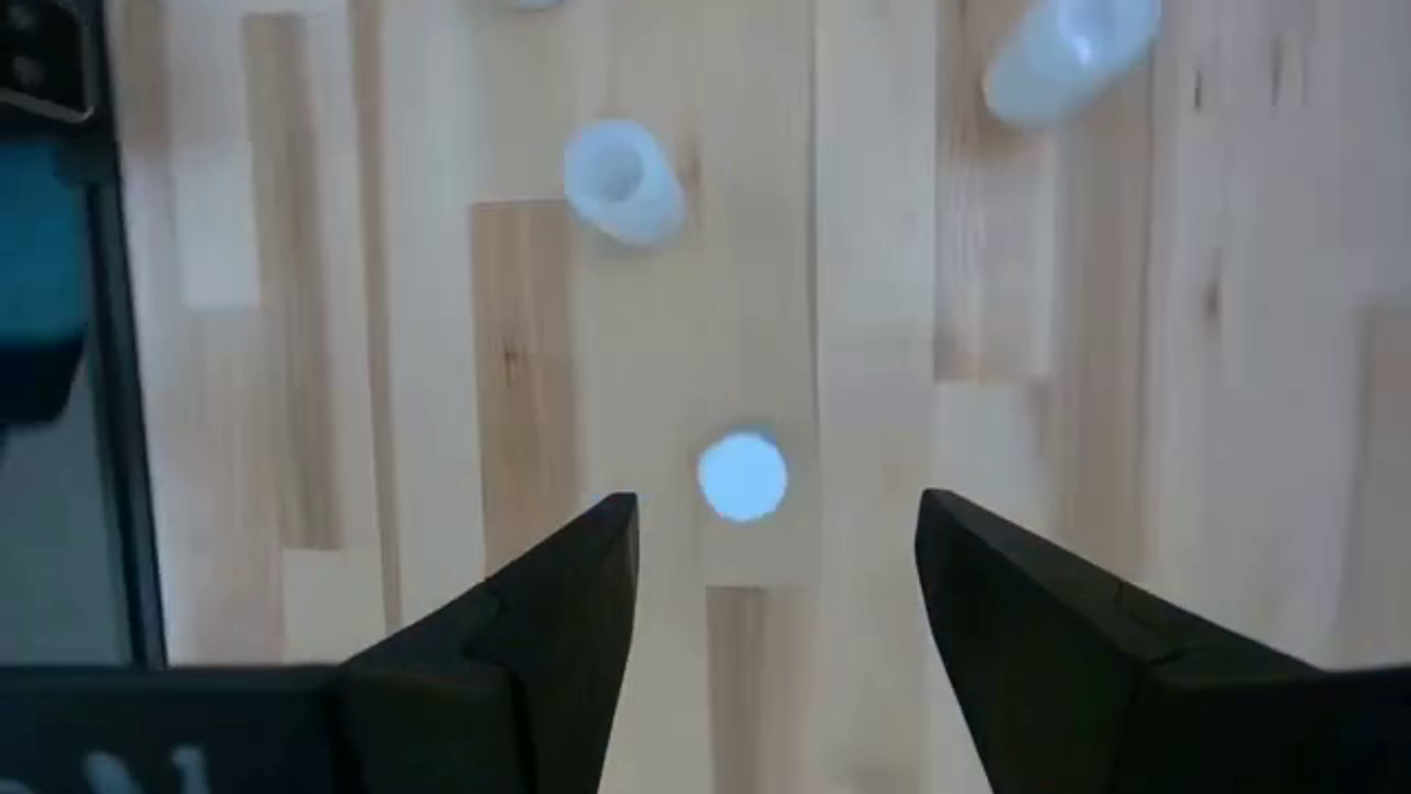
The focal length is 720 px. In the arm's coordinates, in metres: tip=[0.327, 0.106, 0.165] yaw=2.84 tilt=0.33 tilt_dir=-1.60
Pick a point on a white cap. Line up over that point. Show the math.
White cap: at (741, 470)
Where the gripper would land: (780, 449)
Offset right in the image ≈ -0.012 m
Offset up in the image ≈ -0.007 m
Image right, in the arm's axes = (cos(yaw), sin(yaw)) = (cos(2.84), sin(2.84)) = (-0.955, 0.297)
Image up, in the arm's axes = (-sin(yaw), cos(yaw)) = (-0.297, -0.955)
Move = offset right × image right + offset up × image up = -0.012 × (-0.955, 0.297) + (-0.007) × (-0.297, -0.955) = (0.014, 0.003) m
New position = tip + move = (0.327, 0.106) + (0.014, 0.003) = (0.341, 0.109) m
Length of the move = √(0.014² + 0.003²) = 0.014 m
Lined up already (within 0.02 m)? 0.014 < 0.02, so yes
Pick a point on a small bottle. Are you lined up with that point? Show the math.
Small bottle: at (620, 177)
Where the gripper would land: (780, 449)
Offset right in the image ≈ -0.048 m
Offset up in the image ≈ 0.081 m
Image right, in the arm's axes = (cos(yaw), sin(yaw)) = (cos(2.84), sin(2.84)) = (-0.955, 0.297)
Image up, in the arm's axes = (-sin(yaw), cos(yaw)) = (-0.297, -0.955)
Move = offset right × image right + offset up × image up = -0.048 × (-0.955, 0.297) + 0.081 × (-0.297, -0.955) = (0.022, -0.092) m
New position = tip + move = (0.327, 0.106) + (0.022, -0.092) = (0.349, 0.014) m
Length of the move = √(0.022² + (-0.092)²) = 0.095 m
Lined up (within 0.02 m)? 0.095 ≥ 0.02, so no
